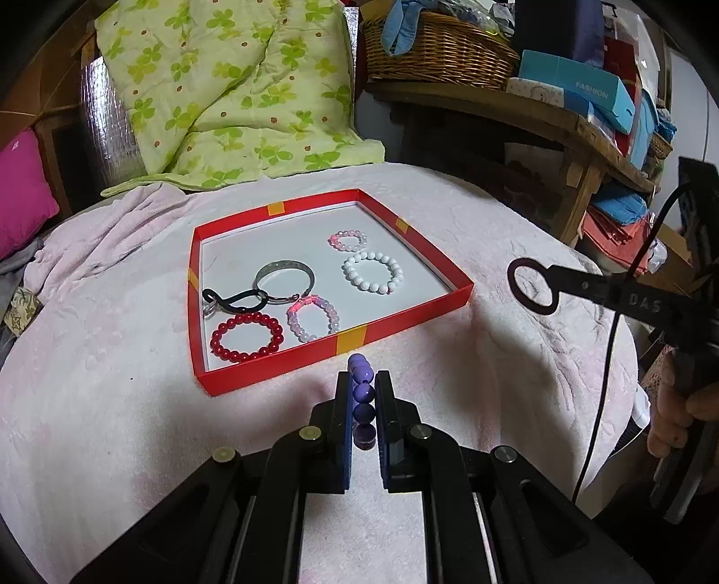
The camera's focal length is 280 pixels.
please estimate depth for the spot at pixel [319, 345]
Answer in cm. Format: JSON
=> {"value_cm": 20.7}
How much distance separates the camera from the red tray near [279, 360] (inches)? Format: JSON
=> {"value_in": 7.8}
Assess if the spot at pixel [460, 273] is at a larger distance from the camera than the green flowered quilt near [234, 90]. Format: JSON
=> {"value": false}
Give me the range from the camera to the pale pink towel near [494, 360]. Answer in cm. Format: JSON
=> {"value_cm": 22.8}
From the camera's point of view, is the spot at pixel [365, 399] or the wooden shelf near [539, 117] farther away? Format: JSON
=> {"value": "wooden shelf near [539, 117]"}
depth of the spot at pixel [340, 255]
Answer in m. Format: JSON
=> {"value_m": 0.326}
